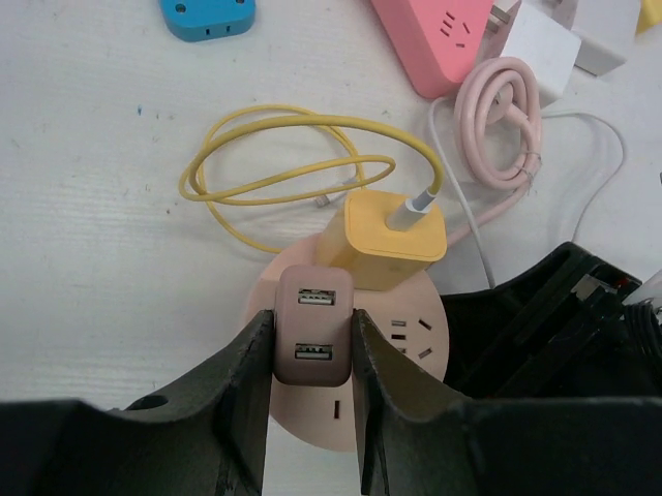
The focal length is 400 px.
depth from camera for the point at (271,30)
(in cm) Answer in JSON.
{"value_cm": 26.4}

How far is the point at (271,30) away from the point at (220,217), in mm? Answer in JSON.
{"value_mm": 130}

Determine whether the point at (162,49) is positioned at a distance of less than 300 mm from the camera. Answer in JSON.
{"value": true}

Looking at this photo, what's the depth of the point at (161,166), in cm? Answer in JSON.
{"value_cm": 24.2}

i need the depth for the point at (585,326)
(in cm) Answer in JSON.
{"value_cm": 15.2}

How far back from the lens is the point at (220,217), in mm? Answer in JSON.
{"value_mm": 247}

